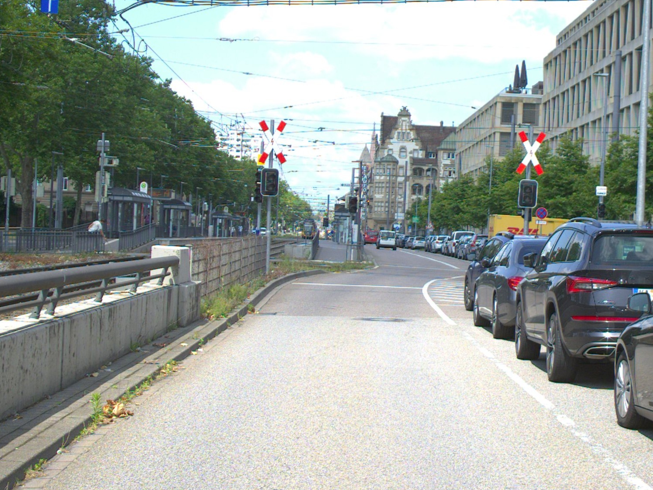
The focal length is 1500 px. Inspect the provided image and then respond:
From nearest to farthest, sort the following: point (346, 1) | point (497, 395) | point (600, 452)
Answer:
point (600, 452)
point (497, 395)
point (346, 1)

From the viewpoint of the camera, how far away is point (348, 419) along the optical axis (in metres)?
11.7

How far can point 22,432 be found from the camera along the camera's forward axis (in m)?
9.81

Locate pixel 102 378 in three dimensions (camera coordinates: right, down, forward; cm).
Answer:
(-199, 117, 1329)

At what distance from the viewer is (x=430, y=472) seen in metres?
9.23

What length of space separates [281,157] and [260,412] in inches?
1234

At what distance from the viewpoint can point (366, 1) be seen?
3269 centimetres

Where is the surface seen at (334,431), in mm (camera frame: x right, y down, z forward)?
(61, 1353, 10973)

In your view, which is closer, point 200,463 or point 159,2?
point 200,463

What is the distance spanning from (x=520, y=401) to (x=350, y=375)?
7.99ft

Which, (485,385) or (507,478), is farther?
(485,385)

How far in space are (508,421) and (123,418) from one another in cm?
301

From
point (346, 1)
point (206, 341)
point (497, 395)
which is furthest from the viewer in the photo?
point (346, 1)

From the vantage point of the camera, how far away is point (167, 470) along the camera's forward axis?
357 inches

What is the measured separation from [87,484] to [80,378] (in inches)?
161

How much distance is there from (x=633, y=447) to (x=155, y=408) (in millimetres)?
3815

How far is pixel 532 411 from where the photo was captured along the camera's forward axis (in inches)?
492

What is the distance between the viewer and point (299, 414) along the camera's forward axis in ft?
39.1

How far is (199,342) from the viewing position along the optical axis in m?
18.2

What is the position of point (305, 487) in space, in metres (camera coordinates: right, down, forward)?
(-0.13, 1.41, 8.77)

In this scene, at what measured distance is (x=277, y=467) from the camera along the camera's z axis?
9188mm

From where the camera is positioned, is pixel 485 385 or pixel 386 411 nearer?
pixel 386 411

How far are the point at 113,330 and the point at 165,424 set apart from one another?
9.94 ft
